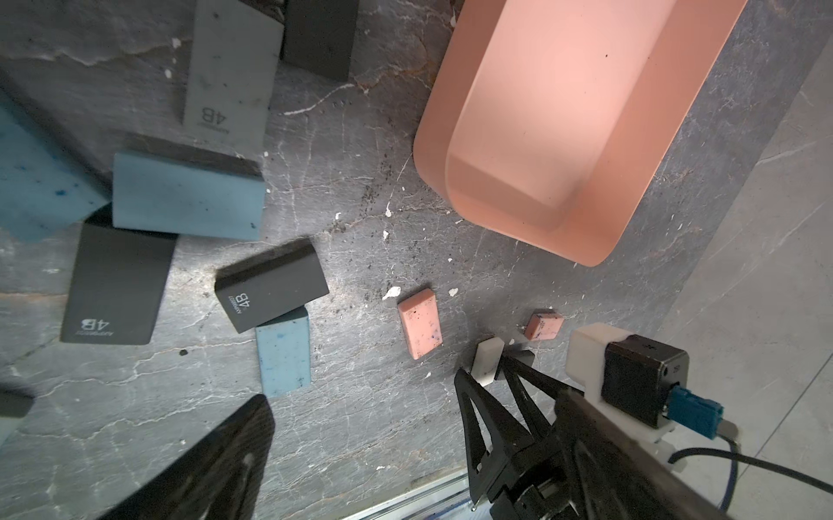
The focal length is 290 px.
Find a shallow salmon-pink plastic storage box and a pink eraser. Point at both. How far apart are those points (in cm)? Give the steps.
Shallow salmon-pink plastic storage box: at (568, 85), depth ≈ 18.9 cm
Pink eraser: at (418, 309), depth ≈ 18.6 cm
Difference across the image ≈ 16.7 cm
Depth difference = 18.9 − 18.6 = 0.3 cm
Distance = √(difference across the image² + depth difference²) = √(16.7² + 0.3²) = 16.7 cm
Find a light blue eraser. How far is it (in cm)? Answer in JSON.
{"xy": [282, 334], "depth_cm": 14.5}
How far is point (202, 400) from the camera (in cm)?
14.7
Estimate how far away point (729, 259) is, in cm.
52.4
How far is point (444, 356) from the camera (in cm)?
23.6
